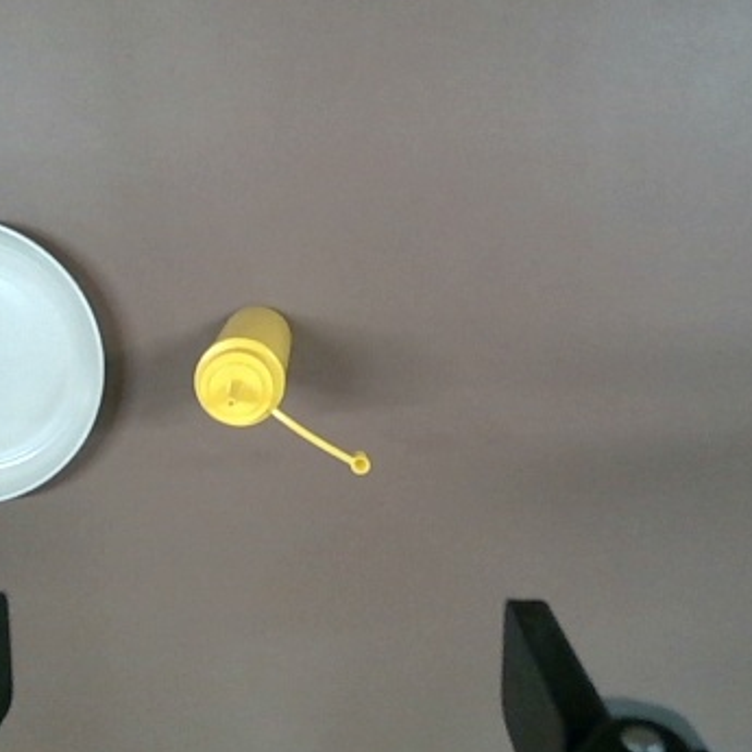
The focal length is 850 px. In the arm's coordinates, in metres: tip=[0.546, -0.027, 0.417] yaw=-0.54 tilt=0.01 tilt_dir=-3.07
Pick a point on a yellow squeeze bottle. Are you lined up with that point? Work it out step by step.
Yellow squeeze bottle: at (238, 382)
Where the gripper would land: (303, 322)
Gap right in the picture ≈ -0.031 m
Gap up in the picture ≈ -0.012 m
Picture right, in the arm's axes = (cos(yaw), sin(yaw)) = (cos(-0.54), sin(-0.54)) = (0.858, -0.514)
Picture up, in the arm's axes = (-sin(yaw), cos(yaw)) = (0.514, 0.858)
Move = gap right * picture right + gap up * picture up = -0.031 * (0.858, -0.514) + (-0.012) * (0.514, 0.858) = (-0.033, 0.006) m
Target = tip + move = (0.546, -0.027) + (-0.033, 0.006) = (0.513, -0.021) m
Distance to move = sqrt((-0.033)^2 + 0.006^2) = 0.034 m
Lined up (within 0.02 m)? 0.034 >= 0.02, so no
